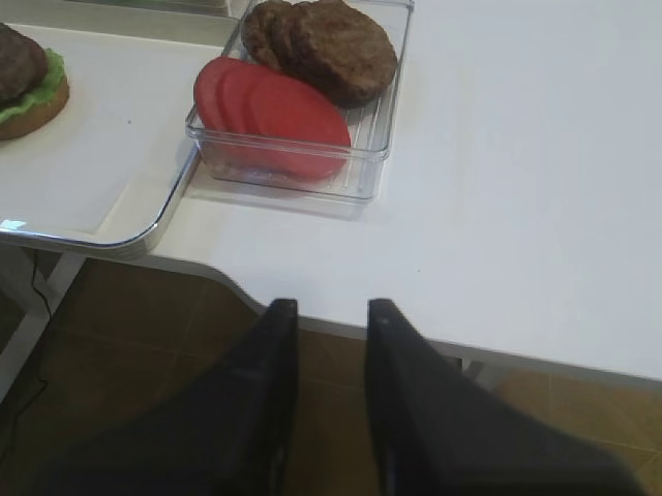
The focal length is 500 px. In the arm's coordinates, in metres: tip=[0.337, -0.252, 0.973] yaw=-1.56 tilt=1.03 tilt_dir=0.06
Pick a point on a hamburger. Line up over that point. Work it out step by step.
Hamburger: pixel (27, 79)
Where the gripper would land: (357, 477)
Gap right in the image: about -0.232 m
Gap up in the image: about 0.264 m
Image right, in the arm's axes = (cos(yaw), sin(yaw)) = (cos(-1.56), sin(-1.56)) = (0.011, -1.000)
Image up, in the arm's axes = (-sin(yaw), cos(yaw)) = (1.000, 0.011)
Move = gap right * image right + gap up * image up = -0.232 * (0.011, -1.000) + 0.264 * (1.000, 0.011) = (0.261, 0.235) m
Goal = tip + move = (0.337, -0.252) + (0.261, 0.235) = (0.598, -0.017) m
Distance to move = sqrt(0.261^2 + 0.235^2) = 0.351 m
Lined up to begin with (within 0.02 m)? 0.351 >= 0.02, so no
